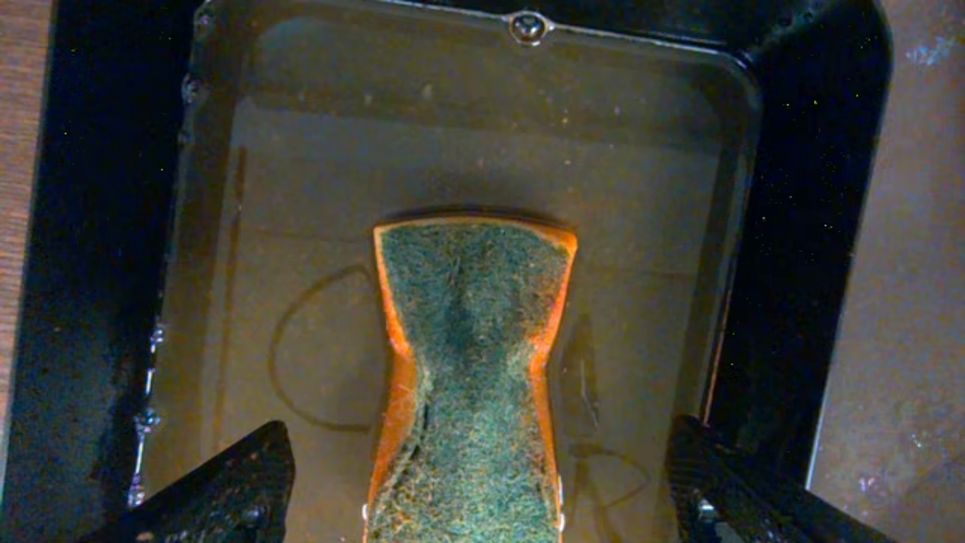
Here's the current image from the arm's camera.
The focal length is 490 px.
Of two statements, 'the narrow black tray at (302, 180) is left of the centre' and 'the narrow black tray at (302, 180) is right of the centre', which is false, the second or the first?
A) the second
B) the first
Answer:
A) the second
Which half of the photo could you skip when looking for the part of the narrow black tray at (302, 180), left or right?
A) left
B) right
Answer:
B) right
